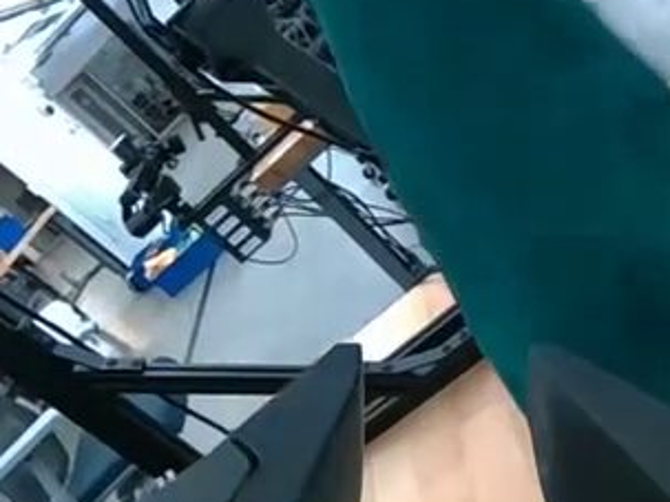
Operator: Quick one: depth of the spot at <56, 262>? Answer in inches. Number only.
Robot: 206.7
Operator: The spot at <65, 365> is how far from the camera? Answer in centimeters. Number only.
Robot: 62.9
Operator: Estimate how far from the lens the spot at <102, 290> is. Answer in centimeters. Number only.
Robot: 537.4
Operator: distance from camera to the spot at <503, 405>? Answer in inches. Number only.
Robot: 22.2
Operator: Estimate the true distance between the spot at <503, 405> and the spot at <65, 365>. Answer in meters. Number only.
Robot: 0.370
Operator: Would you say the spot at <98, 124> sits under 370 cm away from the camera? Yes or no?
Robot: no
